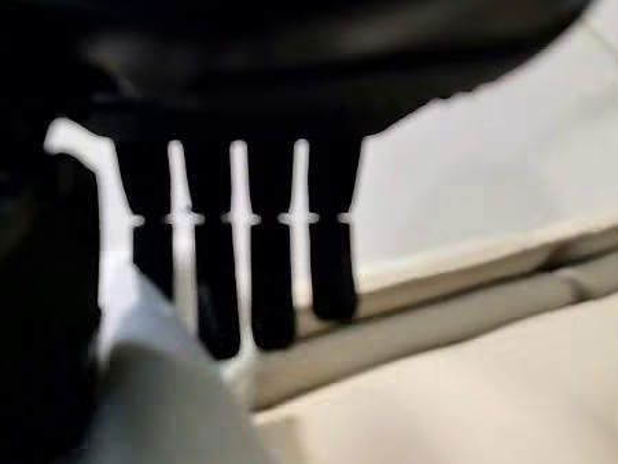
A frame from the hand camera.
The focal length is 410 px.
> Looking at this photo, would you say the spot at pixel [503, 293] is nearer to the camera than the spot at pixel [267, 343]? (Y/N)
N
